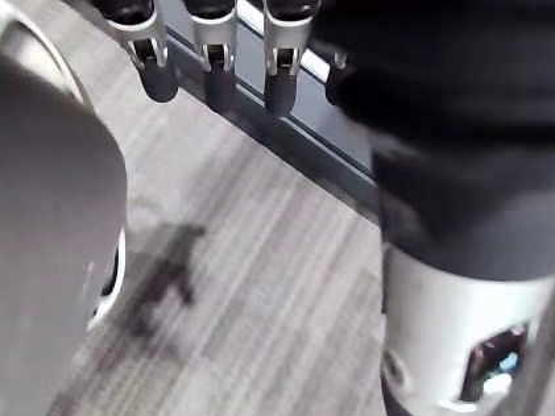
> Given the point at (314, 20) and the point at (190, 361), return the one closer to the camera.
point at (314, 20)
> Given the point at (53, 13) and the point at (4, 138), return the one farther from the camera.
point at (53, 13)
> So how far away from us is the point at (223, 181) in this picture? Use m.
0.618
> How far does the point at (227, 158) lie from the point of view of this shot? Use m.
0.625
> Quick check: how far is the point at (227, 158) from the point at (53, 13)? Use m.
0.335
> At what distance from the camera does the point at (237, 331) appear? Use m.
0.594
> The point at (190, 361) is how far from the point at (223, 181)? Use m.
0.270
